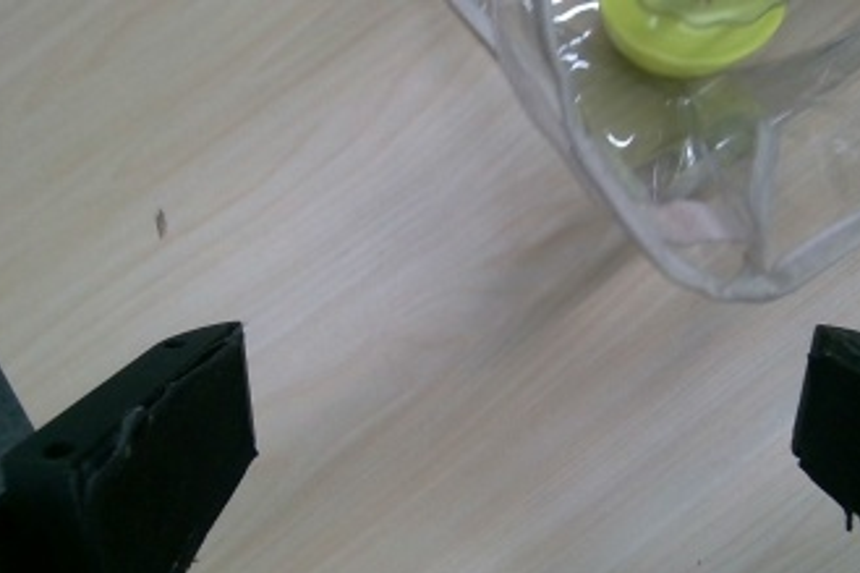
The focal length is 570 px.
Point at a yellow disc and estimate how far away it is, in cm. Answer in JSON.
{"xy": [683, 51], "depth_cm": 25.6}
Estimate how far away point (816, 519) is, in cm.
26.0
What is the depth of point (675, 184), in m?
0.284
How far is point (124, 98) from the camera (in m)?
0.319
